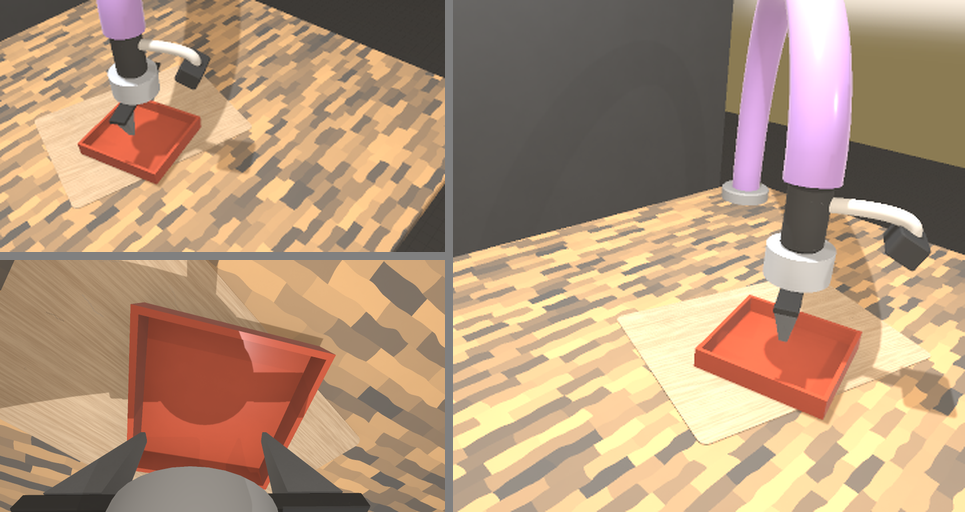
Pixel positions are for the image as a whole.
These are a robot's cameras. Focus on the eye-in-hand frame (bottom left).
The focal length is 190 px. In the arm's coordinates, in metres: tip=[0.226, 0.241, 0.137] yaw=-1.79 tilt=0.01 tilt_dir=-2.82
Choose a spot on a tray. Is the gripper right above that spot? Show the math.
Tray: pixel (215, 390)
Going straight down, the gripper lands at: (207, 404)
Error right in the picture ~ 0.006 m
Error up in the picture ~ 0.013 m
Picture right, in the arm's axes = (cos(yaw), sin(yaw)) = (cos(-1.79), sin(-1.79)) = (-0.217, -0.976)
Picture up, in the arm's axes = (-sin(yaw), cos(yaw)) = (0.976, -0.217)
Move = error right * picture right + error up * picture up = 0.006 * (-0.217, -0.976) + 0.013 * (0.976, -0.217) = (0.011, -0.009) m
Goal = tip + move = (0.226, 0.241) + (0.011, -0.009) = (0.237, 0.232) m
Distance to move = sqrt(0.011**2 + (-0.009)**2) = 0.014 m
Lined up (within 0.02 m)? 0.014 < 0.02, so yes
